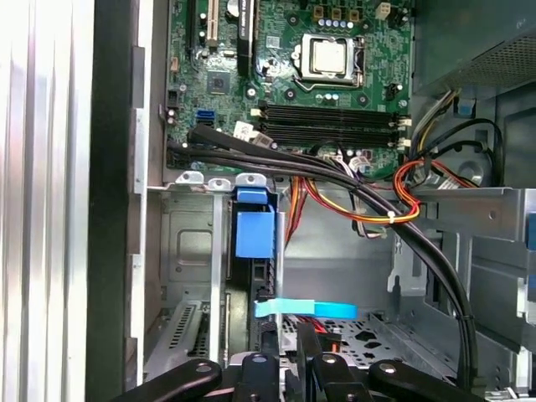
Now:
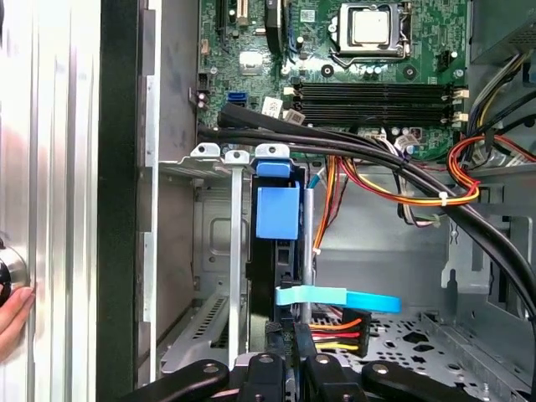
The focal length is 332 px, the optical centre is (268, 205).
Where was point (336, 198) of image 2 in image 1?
[297, 213]
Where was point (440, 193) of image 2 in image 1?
[389, 212]
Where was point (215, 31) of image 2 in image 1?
[185, 50]
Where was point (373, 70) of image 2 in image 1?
[331, 96]
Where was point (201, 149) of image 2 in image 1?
[185, 176]
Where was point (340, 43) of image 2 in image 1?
[302, 69]
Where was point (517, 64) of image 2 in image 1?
[449, 99]
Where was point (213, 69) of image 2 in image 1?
[183, 86]
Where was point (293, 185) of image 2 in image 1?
[268, 209]
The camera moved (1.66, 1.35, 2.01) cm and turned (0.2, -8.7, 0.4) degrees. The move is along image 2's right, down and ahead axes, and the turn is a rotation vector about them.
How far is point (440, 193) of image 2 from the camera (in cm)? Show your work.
Same point in image 1: (389, 212)
Lens distortion: small
Without the rotation = (389, 212) rotated by (-0.2, 8.7, -0.4) degrees = (450, 213)
Shift in y = 213 - 193 = 20 px
Pixels from centre = 213 - 205 = 8 px
Depth = (focal length * move down - pixels from centre * move ahead) / shift = (332 * 1.35 - 8 * 2.01) / 20 = (448.2 - 16.08) / 20 = 432.12 / 20 = 21.6 cm
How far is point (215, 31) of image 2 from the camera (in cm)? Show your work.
Same point in image 1: (185, 50)
Lens distortion: small
Without the rotation = (185, 50) rotated by (-0.2, 8.7, -0.4) degrees = (236, 56)
Shift in y = 56 - 31 = 25 px
Pixels from centre = 56 - 205 = -149 px
Depth = (focal length * move down - pixels from centre * move ahead) / shift = (332 * 1.35 - (-149) * 2.01) / 25 = (448.2 - (-299.49)) / 25 = 747.69 / 25 = 29.9 cm
